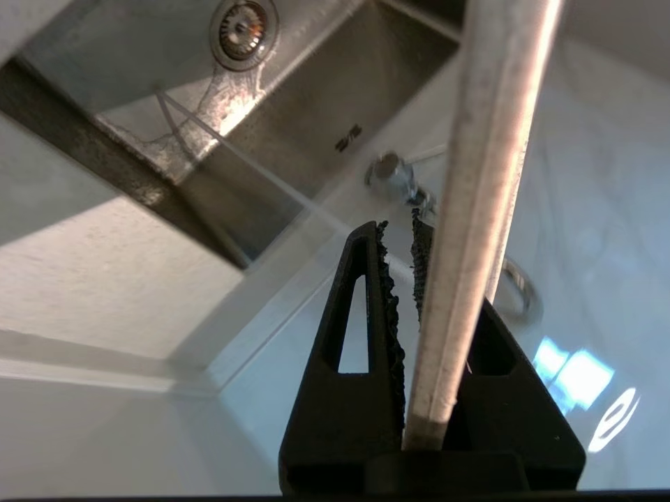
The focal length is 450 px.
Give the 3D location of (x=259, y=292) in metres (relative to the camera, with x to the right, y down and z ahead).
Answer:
(-0.115, 0.064, 0.699)

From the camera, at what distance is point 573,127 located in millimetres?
711

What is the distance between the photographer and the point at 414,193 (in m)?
0.652

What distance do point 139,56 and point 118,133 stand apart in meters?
0.103

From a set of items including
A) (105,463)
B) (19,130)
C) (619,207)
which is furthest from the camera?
(619,207)

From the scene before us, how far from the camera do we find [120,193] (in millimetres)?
388

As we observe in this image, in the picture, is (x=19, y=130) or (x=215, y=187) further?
(x=215, y=187)

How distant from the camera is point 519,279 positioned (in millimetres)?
584

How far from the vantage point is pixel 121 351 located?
0.535 metres

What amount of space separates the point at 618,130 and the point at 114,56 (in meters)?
0.733

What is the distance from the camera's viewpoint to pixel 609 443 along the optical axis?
22.65 inches

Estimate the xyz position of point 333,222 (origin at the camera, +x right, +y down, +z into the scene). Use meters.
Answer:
(-0.001, -0.045, 0.720)

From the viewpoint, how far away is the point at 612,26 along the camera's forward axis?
70.8 centimetres

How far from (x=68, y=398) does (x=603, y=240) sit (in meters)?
0.705

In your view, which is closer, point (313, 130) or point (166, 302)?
point (166, 302)

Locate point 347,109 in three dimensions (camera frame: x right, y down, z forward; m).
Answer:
(0.020, -0.219, 0.691)

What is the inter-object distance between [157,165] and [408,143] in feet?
1.269

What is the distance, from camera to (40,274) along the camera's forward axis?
38.0 centimetres

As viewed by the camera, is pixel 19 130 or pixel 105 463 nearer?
pixel 19 130

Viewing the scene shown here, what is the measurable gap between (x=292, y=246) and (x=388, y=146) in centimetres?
21.3

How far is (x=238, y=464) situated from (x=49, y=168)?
0.423 meters

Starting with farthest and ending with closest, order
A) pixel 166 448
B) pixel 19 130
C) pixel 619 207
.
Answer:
pixel 619 207 → pixel 166 448 → pixel 19 130

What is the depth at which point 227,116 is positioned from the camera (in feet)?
2.326
